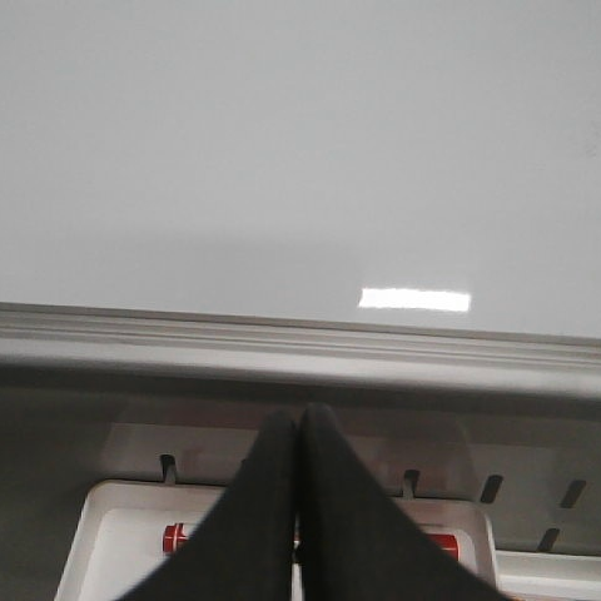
Query: Are the gripper fingertips closer than 30 centimetres to the white tray at pixel (122, 527)?
Result: yes
